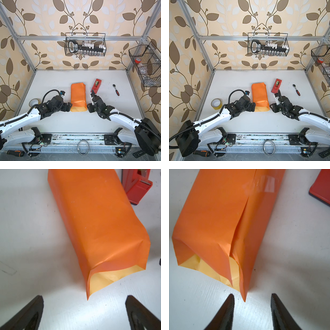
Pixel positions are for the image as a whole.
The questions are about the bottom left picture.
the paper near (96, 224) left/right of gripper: right
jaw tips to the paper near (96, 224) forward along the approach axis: 9.5 cm
